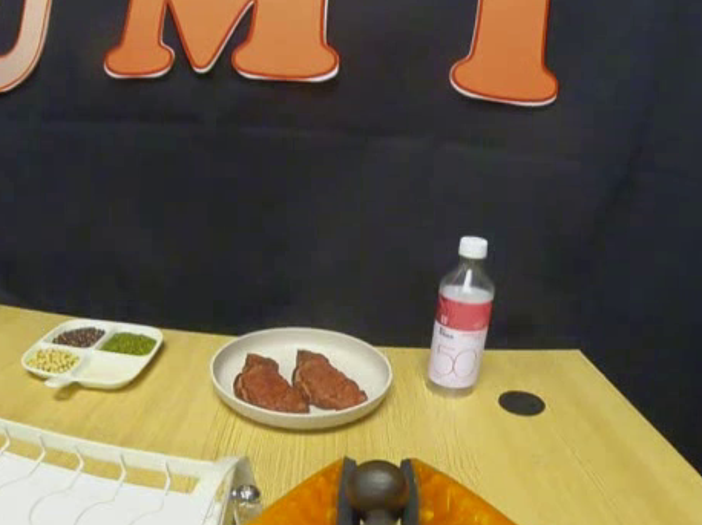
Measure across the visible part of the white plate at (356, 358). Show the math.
Actual size: about 18.4 cm
Edges: (212, 378), (391, 378)
Size in the image = 391 - 212 = 179 px
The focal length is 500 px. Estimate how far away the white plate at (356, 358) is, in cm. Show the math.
Distance = focal length * actual size / size in the image = 500 * 18.4 / 179 = 51.4 cm
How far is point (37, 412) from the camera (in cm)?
37.0
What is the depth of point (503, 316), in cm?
66.9
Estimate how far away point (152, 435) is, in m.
0.378
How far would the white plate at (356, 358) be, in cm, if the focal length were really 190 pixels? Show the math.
Distance = focal length * actual size / size in the image = 190 * 18.4 / 179 = 19.5 cm
